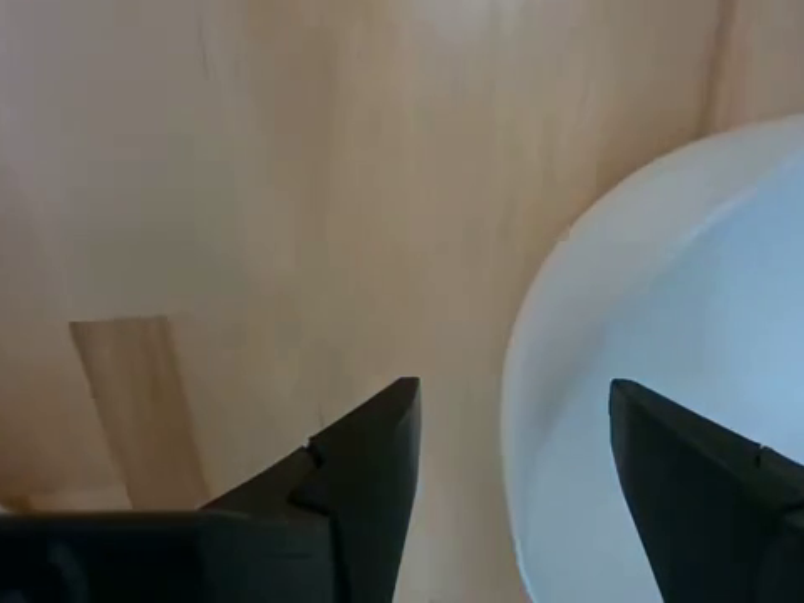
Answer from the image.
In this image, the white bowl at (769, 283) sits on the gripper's right.
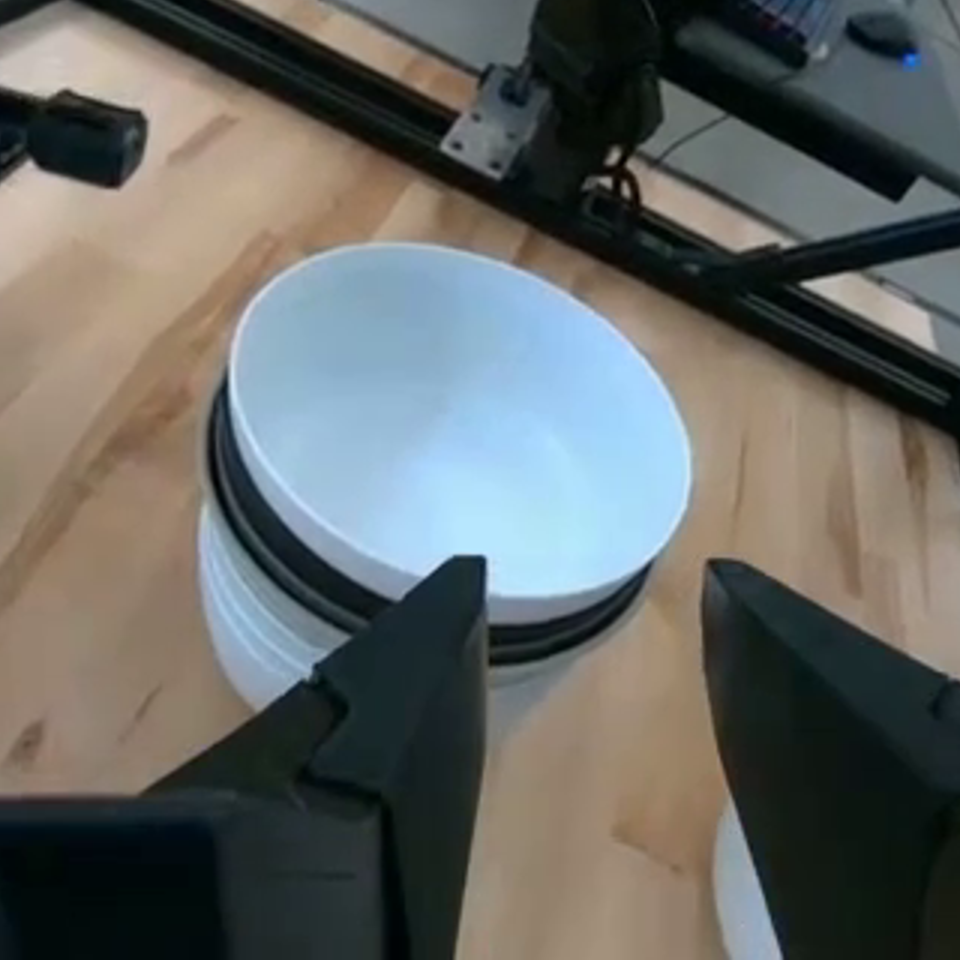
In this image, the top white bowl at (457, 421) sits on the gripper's left.
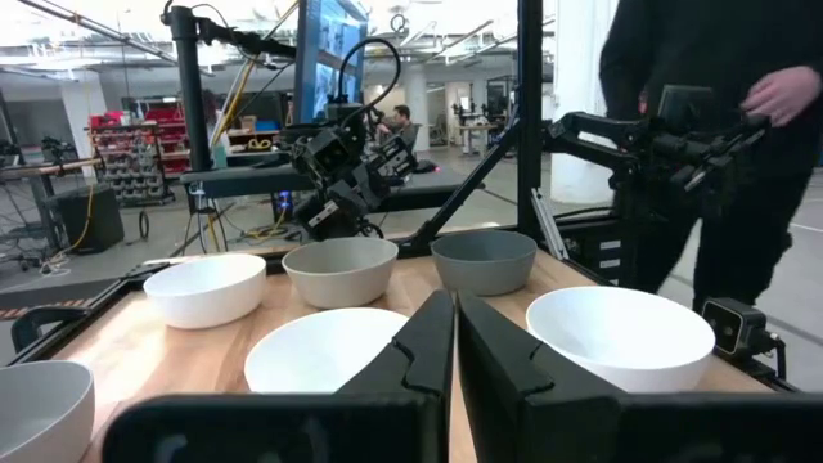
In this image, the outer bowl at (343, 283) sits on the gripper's left.
